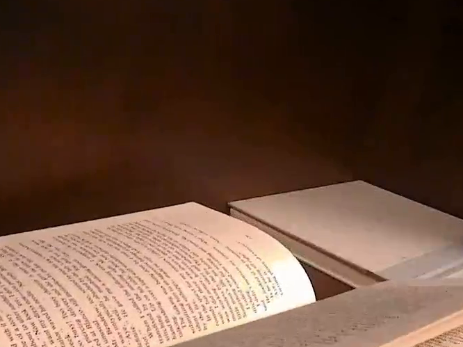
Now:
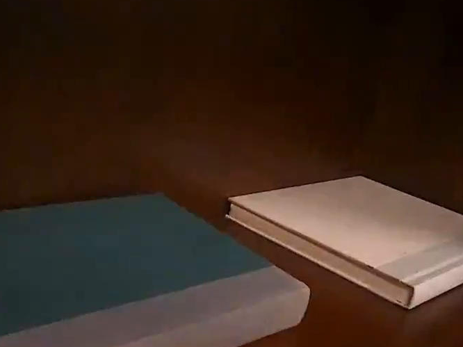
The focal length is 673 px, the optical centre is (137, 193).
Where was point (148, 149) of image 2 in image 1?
[148, 154]
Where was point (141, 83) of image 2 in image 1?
[141, 88]
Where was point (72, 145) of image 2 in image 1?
[72, 150]
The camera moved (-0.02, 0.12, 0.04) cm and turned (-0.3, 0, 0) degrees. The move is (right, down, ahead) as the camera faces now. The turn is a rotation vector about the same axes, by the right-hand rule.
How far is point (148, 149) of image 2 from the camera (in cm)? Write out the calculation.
In image 1: (148, 154)
Lens distortion: small
Corrected for the turn = (148, 154) rotated by (0.3, 0, 0) degrees = (148, 150)
Parallax in y = 150 − 149 = 1 px, too small to triangulate
Depth by eye ≈ 54.2 cm
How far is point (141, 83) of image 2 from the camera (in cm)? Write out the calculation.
In image 1: (141, 88)
Lens distortion: small
Corrected for the turn = (141, 88) rotated by (0.3, 0, 0) degrees = (141, 84)
Parallax in y = 84 − 83 = 1 px, too small to triangulate
Depth by eye ≈ 51.2 cm
